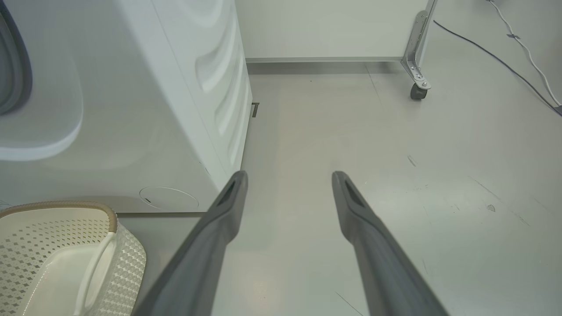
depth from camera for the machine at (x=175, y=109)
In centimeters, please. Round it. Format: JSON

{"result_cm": 27}

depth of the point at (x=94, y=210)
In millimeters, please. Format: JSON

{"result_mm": 377}

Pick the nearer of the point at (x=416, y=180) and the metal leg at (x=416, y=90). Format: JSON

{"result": "point at (x=416, y=180)"}

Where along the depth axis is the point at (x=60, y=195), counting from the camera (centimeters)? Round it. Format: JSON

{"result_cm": 42}

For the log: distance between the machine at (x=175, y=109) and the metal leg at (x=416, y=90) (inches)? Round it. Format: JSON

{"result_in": 30}

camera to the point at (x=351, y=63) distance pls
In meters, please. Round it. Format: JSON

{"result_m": 0.92}

